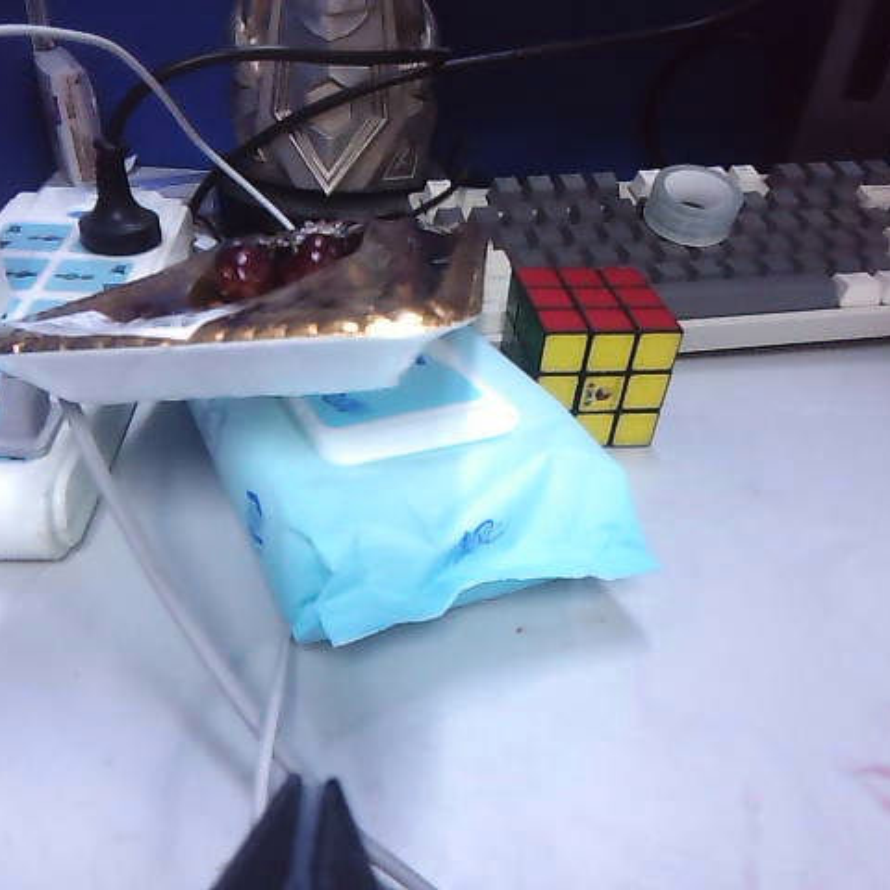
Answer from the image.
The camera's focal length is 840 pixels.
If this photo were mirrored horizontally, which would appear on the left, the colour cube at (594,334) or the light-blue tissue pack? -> The colour cube.
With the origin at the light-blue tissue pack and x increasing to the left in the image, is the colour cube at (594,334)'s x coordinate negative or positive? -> Negative.
